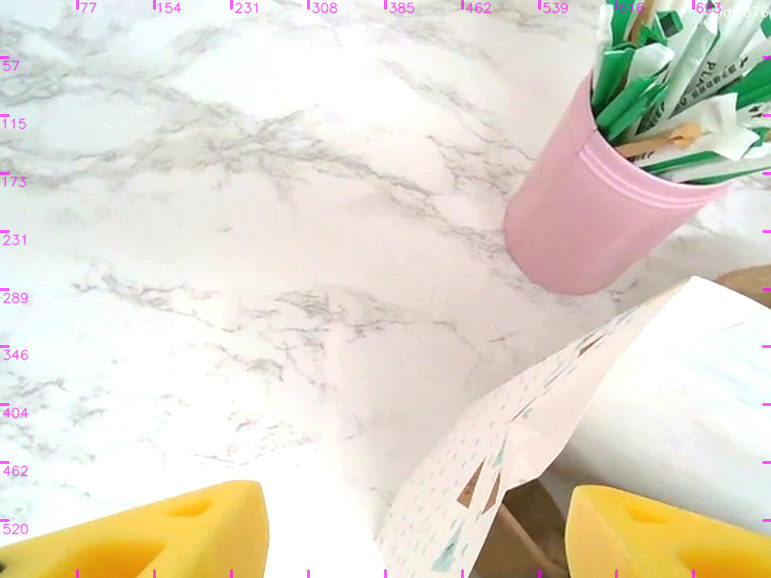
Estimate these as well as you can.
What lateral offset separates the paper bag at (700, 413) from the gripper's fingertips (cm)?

Roughly 11.2 cm right for the paper bag at (700, 413).

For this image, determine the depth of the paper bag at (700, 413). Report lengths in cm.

The paper bag at (700, 413) sits about 22.2 cm away.

